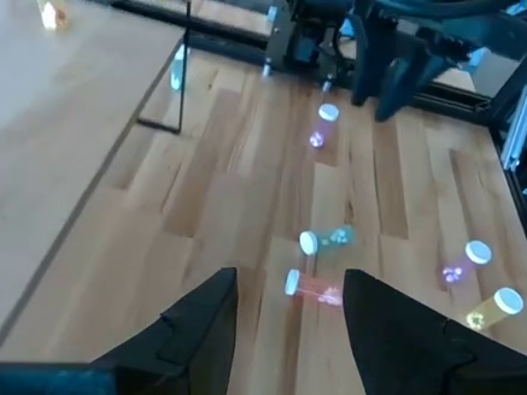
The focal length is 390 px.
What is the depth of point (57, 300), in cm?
37.1
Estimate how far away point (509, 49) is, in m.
0.28
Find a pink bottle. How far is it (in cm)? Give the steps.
Position in the image: (478, 257)
Edges: (442, 278), (487, 245)
Apparent size = sqrt((487 - 442)**2 + (278 - 245)**2) = 56 px
Real size ~ 6.7 cm
Depth = focal length * real size / apparent size = 390 * 6.7 / 56 = 46.7 cm
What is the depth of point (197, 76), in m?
0.62
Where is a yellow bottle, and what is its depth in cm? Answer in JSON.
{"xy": [54, 24], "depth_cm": 37.7}
